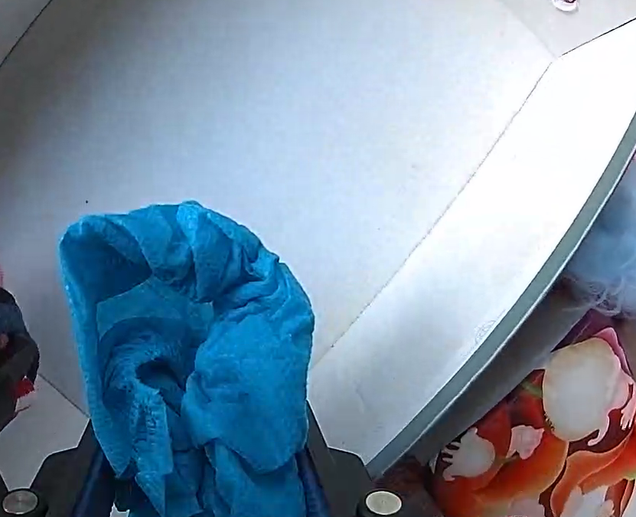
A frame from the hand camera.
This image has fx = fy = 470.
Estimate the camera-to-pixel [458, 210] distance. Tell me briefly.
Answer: 18.9 centimeters.
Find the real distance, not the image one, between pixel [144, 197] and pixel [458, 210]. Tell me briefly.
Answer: Roughly 12.9 centimeters in a straight line.
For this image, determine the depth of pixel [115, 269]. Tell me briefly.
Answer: 8.5 centimeters.
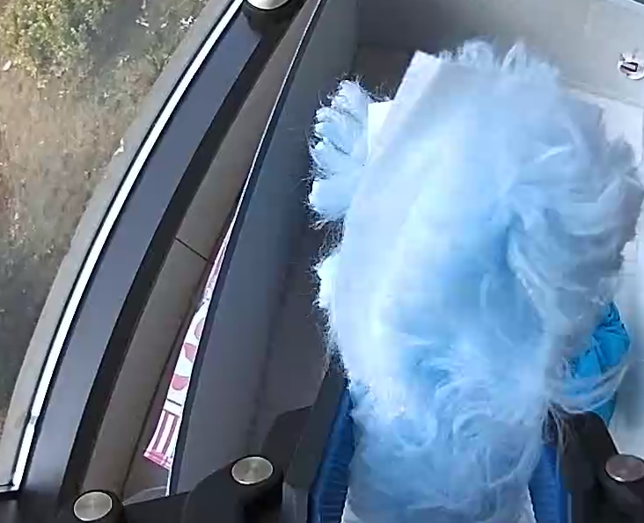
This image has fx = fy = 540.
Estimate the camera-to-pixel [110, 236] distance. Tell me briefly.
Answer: 74.6 centimeters.
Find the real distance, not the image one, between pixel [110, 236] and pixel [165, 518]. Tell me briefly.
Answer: Roughly 73.0 centimeters in a straight line.
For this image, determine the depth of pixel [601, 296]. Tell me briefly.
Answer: 8.3 centimeters.
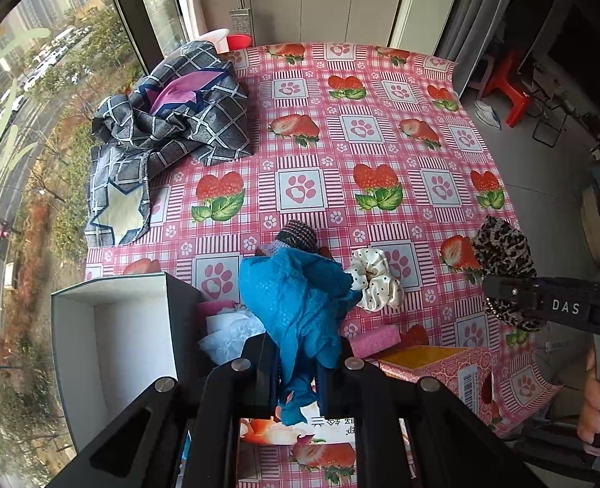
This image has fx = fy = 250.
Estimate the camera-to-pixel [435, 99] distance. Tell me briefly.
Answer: 45.1 centimeters.
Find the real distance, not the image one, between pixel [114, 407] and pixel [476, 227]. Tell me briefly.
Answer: Roughly 65.7 centimeters in a straight line.
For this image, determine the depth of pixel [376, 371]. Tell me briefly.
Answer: 7.2 centimeters.
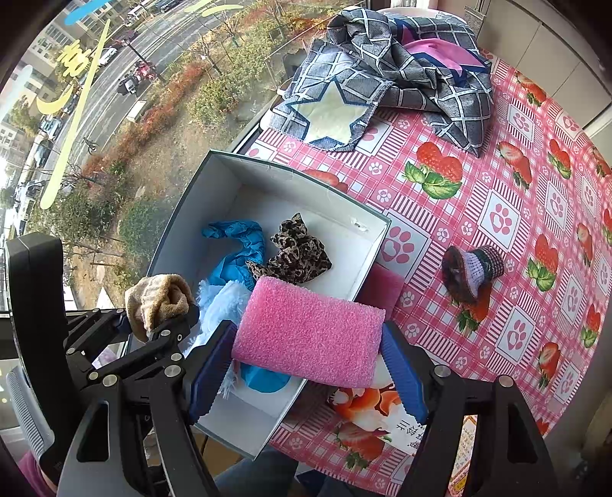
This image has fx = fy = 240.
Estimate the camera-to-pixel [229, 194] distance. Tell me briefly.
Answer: 29.6 centimeters.
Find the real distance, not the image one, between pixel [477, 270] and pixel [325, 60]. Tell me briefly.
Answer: Roughly 38.6 centimeters in a straight line.
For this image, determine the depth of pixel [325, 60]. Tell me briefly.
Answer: 28.7 centimeters.
